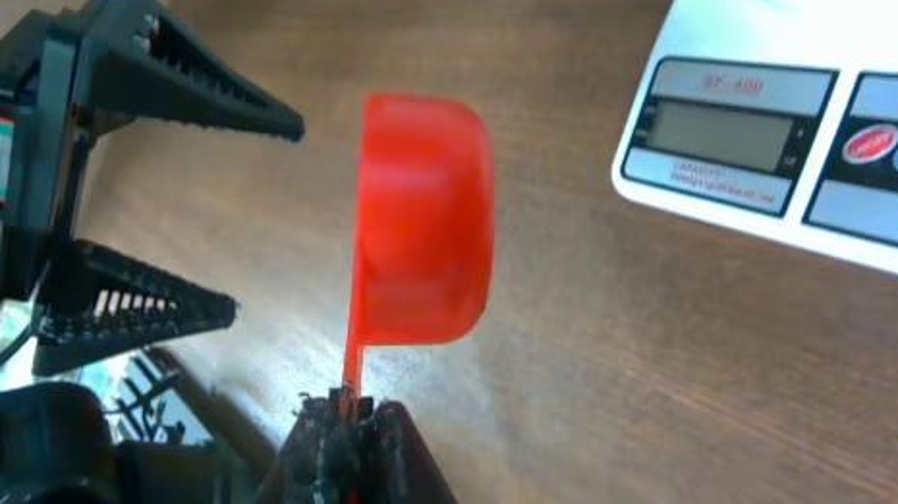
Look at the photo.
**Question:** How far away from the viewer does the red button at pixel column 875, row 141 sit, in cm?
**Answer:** 20.9 cm

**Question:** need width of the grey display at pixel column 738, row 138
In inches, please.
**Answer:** 0.8 in

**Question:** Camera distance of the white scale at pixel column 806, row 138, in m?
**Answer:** 0.224 m

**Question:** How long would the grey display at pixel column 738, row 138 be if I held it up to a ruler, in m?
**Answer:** 0.048 m

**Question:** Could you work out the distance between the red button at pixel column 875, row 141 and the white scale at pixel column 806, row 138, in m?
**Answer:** 0.020 m

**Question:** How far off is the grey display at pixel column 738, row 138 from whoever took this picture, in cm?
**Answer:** 24.2 cm

